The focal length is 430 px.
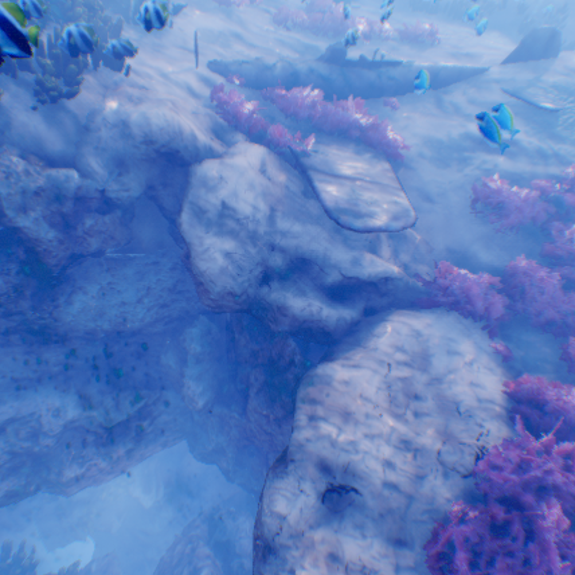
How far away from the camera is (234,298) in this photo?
328 inches

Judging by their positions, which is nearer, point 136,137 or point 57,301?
point 136,137

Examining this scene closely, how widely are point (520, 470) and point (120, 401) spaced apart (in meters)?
8.86

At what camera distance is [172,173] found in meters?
8.99

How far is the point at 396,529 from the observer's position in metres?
6.45

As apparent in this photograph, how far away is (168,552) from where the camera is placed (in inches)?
465

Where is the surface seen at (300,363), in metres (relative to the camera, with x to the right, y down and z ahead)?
(0.22, 1.43, 8.28)

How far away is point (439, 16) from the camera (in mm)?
18754

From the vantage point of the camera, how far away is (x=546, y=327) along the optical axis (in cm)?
856

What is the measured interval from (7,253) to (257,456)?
776 cm

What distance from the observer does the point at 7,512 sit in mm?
14085

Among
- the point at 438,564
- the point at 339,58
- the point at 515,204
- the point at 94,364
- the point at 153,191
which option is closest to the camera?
the point at 438,564

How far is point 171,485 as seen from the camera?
15.8m

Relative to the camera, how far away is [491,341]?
27.8ft

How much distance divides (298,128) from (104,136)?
15.7ft

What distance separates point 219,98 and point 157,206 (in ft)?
9.69

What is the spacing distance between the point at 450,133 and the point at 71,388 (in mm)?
11710

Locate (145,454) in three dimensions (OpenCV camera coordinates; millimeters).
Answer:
(-3795, 4419, 11423)

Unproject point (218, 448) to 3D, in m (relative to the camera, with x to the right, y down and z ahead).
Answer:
(-1.91, 4.33, 11.76)

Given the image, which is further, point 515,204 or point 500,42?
point 500,42

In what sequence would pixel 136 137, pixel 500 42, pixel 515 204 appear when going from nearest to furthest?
1. pixel 136 137
2. pixel 515 204
3. pixel 500 42

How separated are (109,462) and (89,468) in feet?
1.57

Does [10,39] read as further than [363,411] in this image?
No
